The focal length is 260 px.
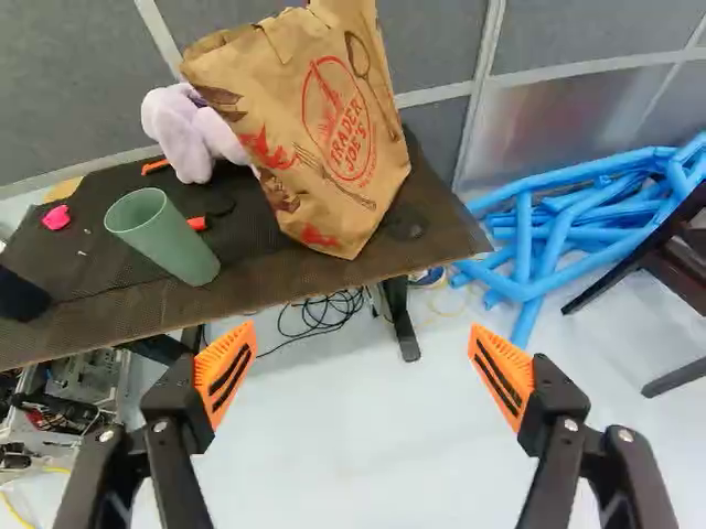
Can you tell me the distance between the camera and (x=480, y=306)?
3.626 ft

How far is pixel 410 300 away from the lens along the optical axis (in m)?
1.149

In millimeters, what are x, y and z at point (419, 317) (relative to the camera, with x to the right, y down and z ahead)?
(234, 173, 1099)

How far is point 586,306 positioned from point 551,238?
31.4 cm

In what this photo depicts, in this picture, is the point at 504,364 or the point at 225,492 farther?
the point at 225,492

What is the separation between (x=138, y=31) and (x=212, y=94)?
76.8cm

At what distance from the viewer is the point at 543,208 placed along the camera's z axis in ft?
3.865

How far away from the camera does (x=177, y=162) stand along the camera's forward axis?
23.31 inches

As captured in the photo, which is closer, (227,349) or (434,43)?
(227,349)

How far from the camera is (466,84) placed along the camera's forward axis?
0.914m

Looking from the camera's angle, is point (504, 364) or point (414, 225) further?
point (414, 225)

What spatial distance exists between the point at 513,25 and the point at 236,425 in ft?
5.278

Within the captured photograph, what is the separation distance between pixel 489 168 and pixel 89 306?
142.7 centimetres

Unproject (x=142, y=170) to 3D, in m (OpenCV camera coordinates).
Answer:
(-0.632, -0.306, 0.746)

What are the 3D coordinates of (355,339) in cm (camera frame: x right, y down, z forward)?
(-3.1, 25.8, 107.0)

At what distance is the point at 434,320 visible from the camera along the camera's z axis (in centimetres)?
109.1

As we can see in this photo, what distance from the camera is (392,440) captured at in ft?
2.831

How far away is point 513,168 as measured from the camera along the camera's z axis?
48.73 inches

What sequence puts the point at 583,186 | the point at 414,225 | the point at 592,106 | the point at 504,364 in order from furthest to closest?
the point at 583,186 > the point at 592,106 > the point at 414,225 > the point at 504,364

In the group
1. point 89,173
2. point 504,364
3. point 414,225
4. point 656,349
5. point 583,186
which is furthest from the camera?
point 583,186

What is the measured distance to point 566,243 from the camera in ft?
3.748

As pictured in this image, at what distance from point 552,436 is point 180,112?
0.785 m

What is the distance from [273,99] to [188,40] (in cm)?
68.0
